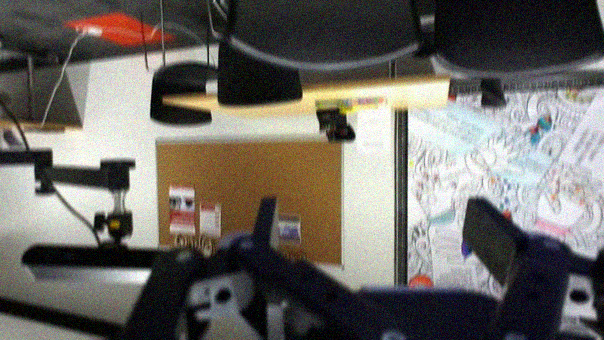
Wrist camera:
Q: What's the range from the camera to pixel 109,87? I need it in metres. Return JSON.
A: {"result_m": 3.62}
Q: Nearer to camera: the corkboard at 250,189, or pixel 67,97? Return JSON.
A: {"result": "corkboard at 250,189"}
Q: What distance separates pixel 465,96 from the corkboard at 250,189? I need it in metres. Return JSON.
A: {"result_m": 1.86}
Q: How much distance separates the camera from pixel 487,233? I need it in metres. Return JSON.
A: {"result_m": 0.14}
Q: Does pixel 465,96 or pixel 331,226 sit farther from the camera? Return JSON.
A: {"result": "pixel 331,226"}
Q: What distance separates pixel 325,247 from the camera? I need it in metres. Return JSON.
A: {"result_m": 2.83}
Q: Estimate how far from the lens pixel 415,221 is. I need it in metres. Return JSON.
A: {"result_m": 2.50}
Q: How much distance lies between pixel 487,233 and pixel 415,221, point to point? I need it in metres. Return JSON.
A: {"result_m": 2.49}
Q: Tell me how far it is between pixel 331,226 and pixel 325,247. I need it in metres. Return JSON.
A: {"result_m": 0.18}
